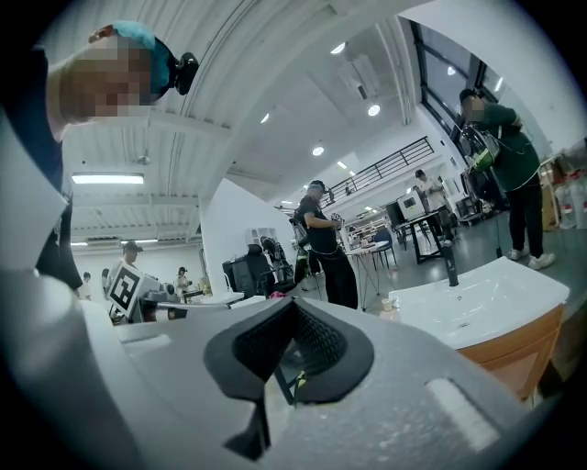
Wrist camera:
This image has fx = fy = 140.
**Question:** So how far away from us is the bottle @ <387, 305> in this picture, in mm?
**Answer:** 361mm

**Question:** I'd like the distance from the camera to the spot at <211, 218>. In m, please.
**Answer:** 2.497m

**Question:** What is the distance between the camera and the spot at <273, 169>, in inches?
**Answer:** 268.7in

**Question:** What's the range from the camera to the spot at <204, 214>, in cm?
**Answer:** 242.4cm

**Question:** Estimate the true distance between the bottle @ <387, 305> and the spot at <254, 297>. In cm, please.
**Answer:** 134.3cm

